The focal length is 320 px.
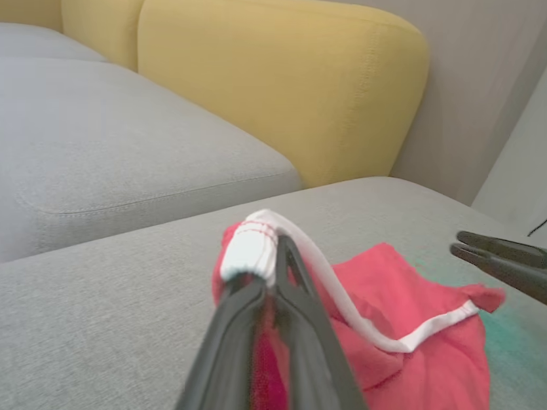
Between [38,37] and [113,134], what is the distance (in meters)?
1.525

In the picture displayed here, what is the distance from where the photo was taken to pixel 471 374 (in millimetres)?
237

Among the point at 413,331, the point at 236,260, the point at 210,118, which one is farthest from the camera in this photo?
the point at 210,118

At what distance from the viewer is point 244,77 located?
0.910 m

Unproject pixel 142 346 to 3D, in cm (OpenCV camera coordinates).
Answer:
(-9.6, 10.4, 22.5)

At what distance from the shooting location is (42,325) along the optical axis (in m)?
0.228

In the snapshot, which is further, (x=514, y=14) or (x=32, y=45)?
(x=32, y=45)

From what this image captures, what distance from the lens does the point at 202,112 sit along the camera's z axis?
91.5 centimetres

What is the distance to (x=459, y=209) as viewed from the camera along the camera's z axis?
605 millimetres

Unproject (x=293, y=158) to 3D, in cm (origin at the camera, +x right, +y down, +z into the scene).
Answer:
(5.1, -11.9, 82.2)

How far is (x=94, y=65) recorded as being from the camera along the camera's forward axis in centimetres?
115.9

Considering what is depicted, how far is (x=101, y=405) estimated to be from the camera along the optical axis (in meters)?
0.185

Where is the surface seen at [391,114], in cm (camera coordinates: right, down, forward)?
(28.4, -21.8, 78.4)

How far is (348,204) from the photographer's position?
51.6 cm

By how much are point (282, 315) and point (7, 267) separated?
33.2 centimetres

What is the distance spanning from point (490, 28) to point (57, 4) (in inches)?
98.79

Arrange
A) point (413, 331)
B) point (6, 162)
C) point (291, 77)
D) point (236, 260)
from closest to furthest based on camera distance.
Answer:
1. point (236, 260)
2. point (413, 331)
3. point (6, 162)
4. point (291, 77)

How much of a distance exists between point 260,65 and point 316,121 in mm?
244

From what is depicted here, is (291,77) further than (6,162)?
Yes

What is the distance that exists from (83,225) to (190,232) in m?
0.178

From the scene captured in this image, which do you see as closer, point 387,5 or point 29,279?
point 29,279

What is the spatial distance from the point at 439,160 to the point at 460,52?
268 millimetres

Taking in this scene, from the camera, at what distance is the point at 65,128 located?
0.612 metres
